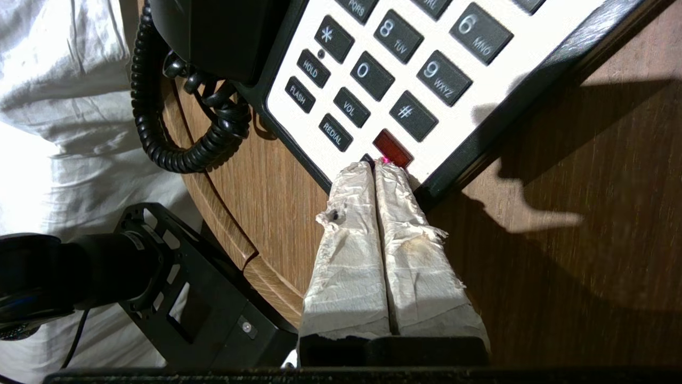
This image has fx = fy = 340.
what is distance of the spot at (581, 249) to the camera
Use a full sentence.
Relative to the camera, the spot at (581, 249) sits at a depth of 5.0 inches.
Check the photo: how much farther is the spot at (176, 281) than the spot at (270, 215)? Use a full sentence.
Relative to the camera, the spot at (176, 281) is deeper than the spot at (270, 215) by 9.2 inches.
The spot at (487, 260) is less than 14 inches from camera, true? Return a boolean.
True
